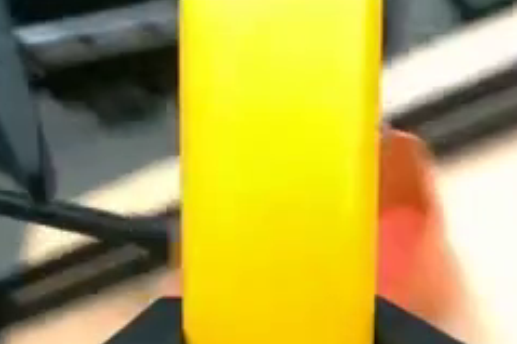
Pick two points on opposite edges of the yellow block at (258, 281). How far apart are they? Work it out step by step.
Real size ~ 2.4 cm
Edges: (182, 280), (375, 284)
Size in the image = sqrt((375 - 182)**2 + (284 - 280)**2) = 193 px
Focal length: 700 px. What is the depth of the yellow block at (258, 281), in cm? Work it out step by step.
Depth = focal length * real size / size in the image = 700 * 2.4 / 193 = 8.7 cm
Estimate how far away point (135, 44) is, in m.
0.22
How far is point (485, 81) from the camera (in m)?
0.63
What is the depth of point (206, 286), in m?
0.09
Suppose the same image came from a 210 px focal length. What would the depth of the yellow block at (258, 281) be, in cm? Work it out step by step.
Depth = focal length * real size / size in the image = 210 * 2.4 / 193 = 2.6 cm
